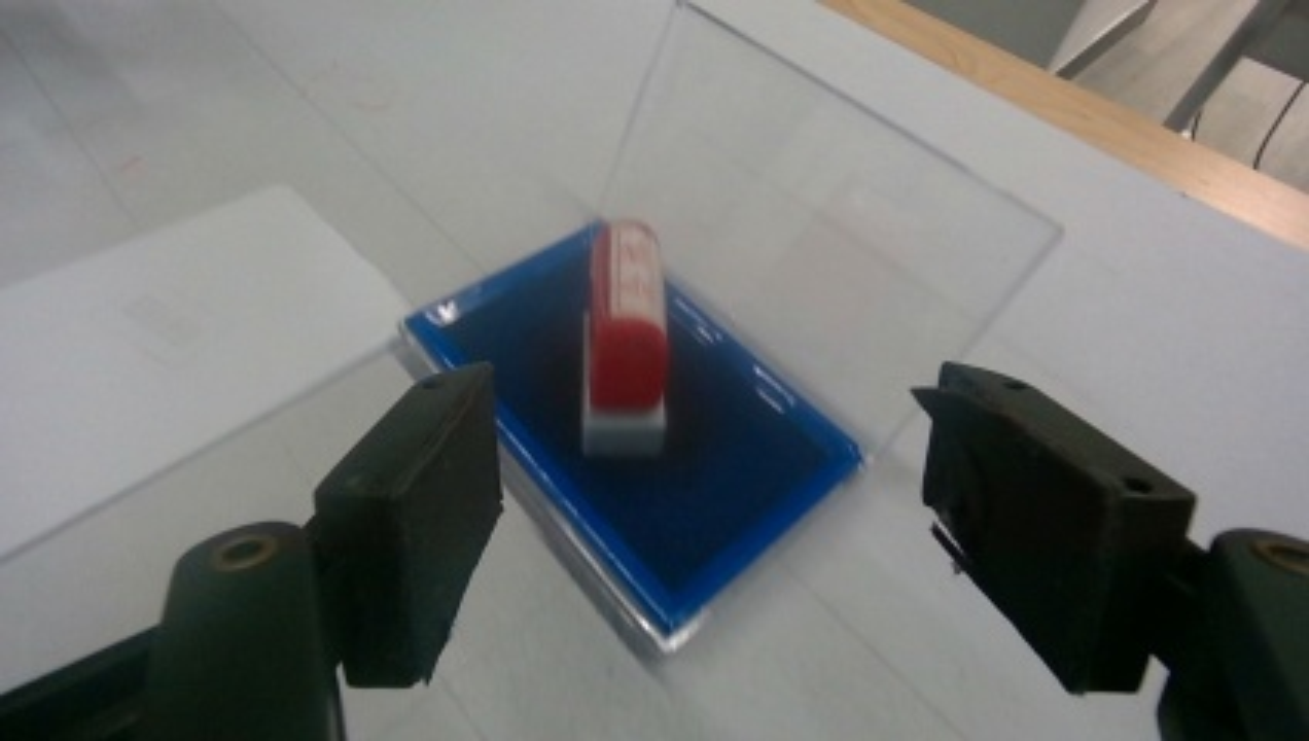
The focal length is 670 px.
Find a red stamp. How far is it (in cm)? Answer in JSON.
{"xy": [625, 331], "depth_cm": 16.4}
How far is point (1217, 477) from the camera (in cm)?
23.2
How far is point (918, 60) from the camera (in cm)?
39.7
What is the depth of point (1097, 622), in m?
0.071
